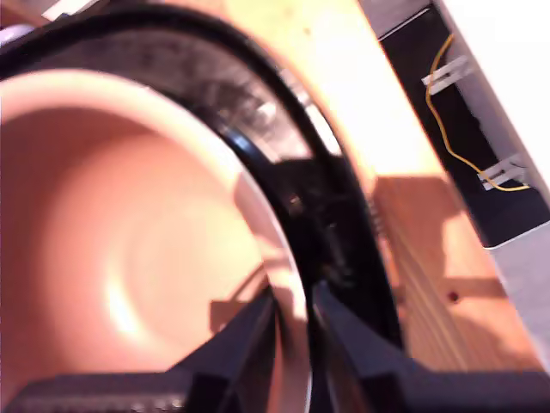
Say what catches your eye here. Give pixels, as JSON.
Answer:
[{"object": "pot", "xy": [130, 258]}]

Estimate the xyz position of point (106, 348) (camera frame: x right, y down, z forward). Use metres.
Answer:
(-0.073, 0.061, 0.166)

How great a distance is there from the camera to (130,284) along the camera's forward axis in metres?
0.172

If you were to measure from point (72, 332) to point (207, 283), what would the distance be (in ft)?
0.197

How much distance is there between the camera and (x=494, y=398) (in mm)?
52

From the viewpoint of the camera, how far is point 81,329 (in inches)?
6.53

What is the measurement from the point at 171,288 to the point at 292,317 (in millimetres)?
76

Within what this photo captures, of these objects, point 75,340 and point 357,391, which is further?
point 75,340

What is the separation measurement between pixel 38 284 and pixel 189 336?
66 mm

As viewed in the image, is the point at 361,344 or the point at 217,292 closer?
the point at 361,344

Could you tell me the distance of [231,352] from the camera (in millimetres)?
88

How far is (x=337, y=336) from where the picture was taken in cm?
9.4

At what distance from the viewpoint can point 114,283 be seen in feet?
0.563

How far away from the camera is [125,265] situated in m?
0.171

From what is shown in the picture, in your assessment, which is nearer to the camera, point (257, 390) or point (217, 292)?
point (257, 390)

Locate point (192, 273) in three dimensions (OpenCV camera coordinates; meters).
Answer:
(-0.037, 0.029, 0.167)

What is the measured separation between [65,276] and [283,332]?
105 millimetres

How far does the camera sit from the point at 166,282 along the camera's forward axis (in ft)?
0.557
